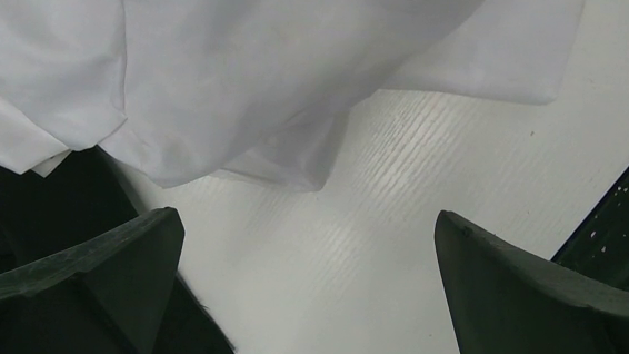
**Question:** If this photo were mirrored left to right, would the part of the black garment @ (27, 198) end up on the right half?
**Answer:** yes

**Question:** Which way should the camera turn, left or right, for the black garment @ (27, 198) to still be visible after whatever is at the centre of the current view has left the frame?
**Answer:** left

